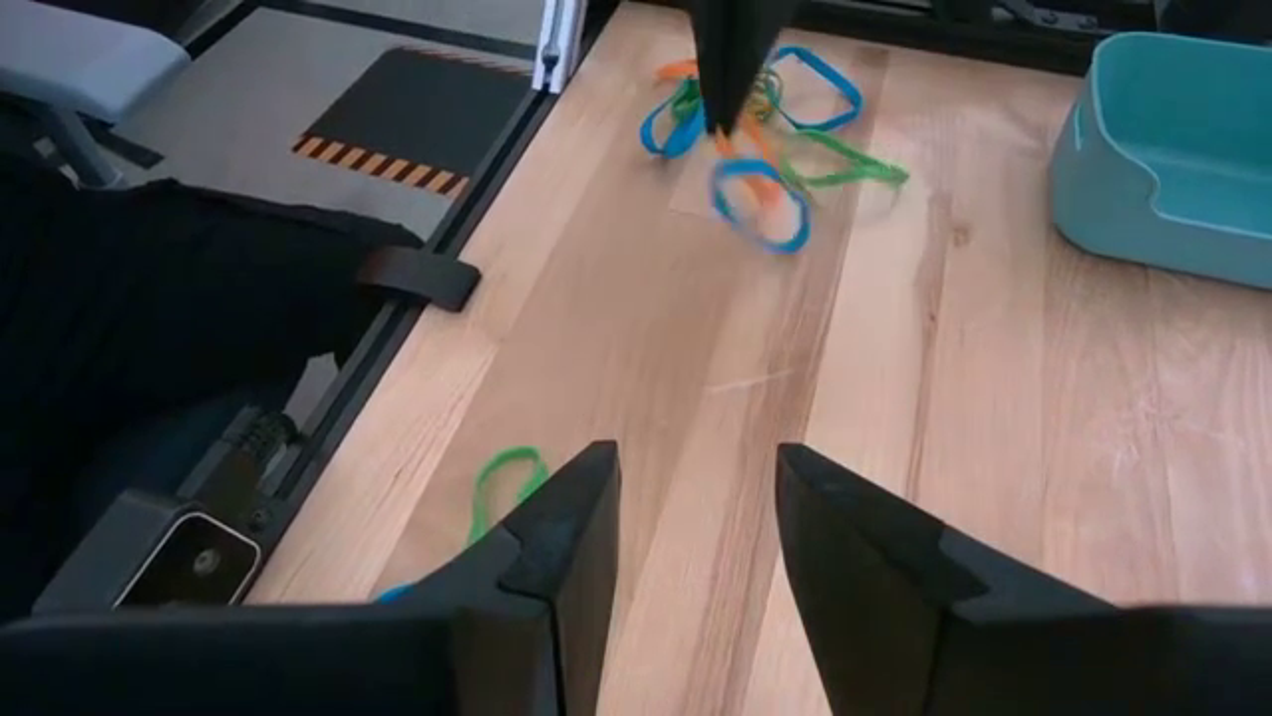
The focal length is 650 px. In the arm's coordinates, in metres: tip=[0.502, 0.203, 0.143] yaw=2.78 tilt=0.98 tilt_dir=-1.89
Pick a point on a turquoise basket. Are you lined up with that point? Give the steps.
Turquoise basket: at (1163, 148)
Spot straight below the gripper: (692, 650)
Error right in the image ≈ 0.265 m
Error up in the image ≈ 0.248 m
Image right, in the arm's axes = (cos(yaw), sin(yaw)) = (cos(2.78), sin(2.78)) = (-0.935, 0.354)
Image up, in the arm's axes = (-sin(yaw), cos(yaw)) = (-0.354, -0.935)
Move = error right × image right + error up × image up = 0.265 × (-0.935, 0.354) + 0.248 × (-0.354, -0.935) = (-0.336, -0.138) m
Target = tip + move = (0.502, 0.203) + (-0.336, -0.138) = (0.166, 0.065) m
Distance to move = √((-0.336)² + (-0.138)²) = 0.363 m
Lined up (within 0.02 m)? 0.363 ≥ 0.02, so no
